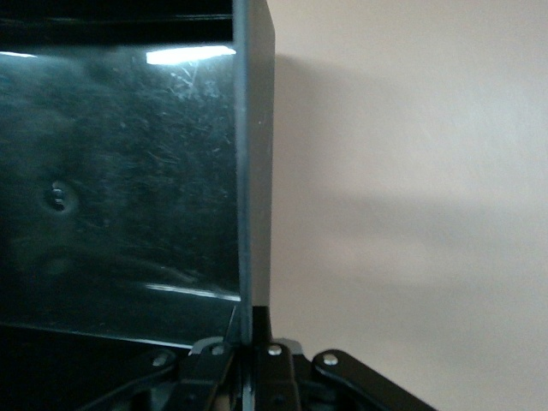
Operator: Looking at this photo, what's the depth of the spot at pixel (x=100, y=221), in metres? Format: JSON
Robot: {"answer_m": 0.237}
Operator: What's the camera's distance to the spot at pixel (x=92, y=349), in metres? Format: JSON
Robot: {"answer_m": 0.239}
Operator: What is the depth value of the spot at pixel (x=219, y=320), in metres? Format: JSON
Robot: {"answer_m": 0.247}
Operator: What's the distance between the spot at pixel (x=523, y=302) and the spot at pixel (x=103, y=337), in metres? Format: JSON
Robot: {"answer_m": 0.345}
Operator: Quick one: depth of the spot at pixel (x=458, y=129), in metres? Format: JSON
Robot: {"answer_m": 0.254}
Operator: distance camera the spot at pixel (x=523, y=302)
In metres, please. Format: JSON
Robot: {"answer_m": 0.279}
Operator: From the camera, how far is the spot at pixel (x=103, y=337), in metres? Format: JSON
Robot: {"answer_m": 0.252}
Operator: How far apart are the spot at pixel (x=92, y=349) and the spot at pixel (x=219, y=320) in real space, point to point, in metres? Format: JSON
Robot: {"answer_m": 0.094}
